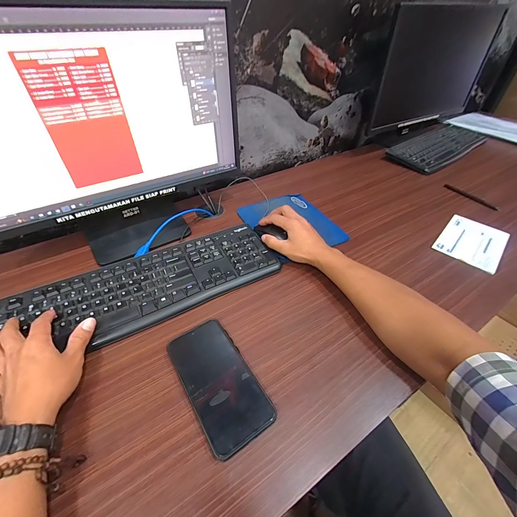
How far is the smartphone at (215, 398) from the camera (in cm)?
33.6
